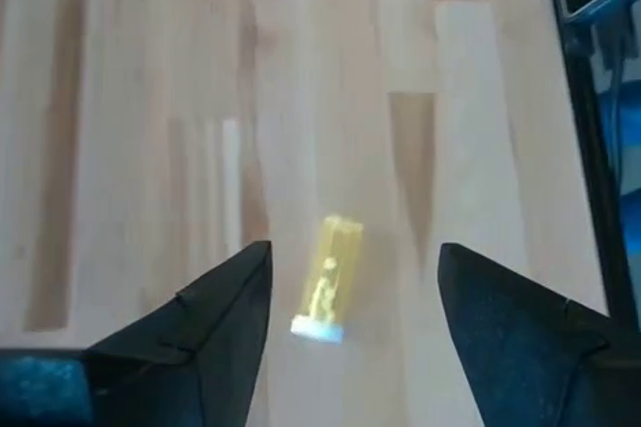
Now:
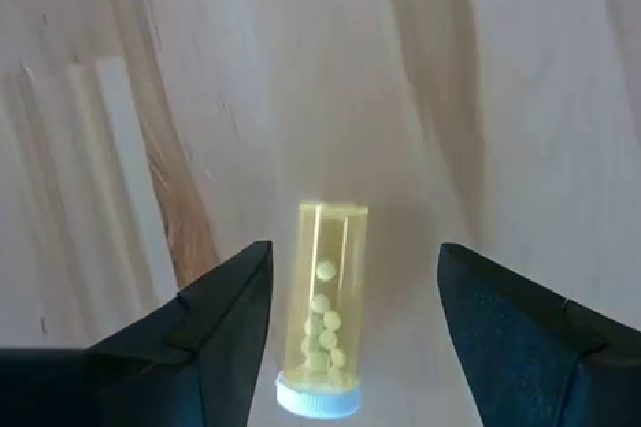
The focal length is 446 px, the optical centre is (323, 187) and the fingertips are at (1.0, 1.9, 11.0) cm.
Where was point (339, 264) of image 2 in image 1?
[339, 260]
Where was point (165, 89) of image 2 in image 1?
[257, 146]
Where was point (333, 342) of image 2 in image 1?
[328, 306]
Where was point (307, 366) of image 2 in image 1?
[311, 317]
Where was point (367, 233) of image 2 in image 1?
[360, 242]
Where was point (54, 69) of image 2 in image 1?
[198, 121]
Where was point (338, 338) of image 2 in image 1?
[332, 304]
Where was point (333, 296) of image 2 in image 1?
[333, 279]
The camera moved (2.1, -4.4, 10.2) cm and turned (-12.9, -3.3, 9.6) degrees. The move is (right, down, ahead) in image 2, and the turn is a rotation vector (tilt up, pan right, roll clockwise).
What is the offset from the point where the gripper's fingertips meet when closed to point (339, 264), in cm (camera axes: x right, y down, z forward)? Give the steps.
In image 1: (339, 260)
Lens distortion: small
With the camera's turn undone = (339, 260) rotated by (12.9, 3.3, -9.6) degrees = (368, 154)
Shift in y = 154 − 264 = -110 px
Pixels from centre = 154 − 187 = -33 px
Depth = (focal length × move down − pixels from centre × move ahead) ÷ shift = (446 × (-4.4) − (-33) × 10.2) ÷ (-110) = (-1962.4 − (-336.6)) ÷ (-110) = -1625.8 ÷ (-110) = 14.8 cm
Right of the camera = (x − centre x) × depth ÷ focal length = (339 − 323) × 14.8 ÷ 446 = 0.5 cm
Down from the camera = (y − centre y) × depth ÷ focal length = (264 − 187) × 14.8 ÷ 446 = 2.6 cm
Offset = (right, down, depth) − fingertips = (0.5, 2.6, 14.8) − (1.0, 1.9, 11.0) = (-0.5, 0.7, 3.8) cm
Would closing now pinch that exact spot? no
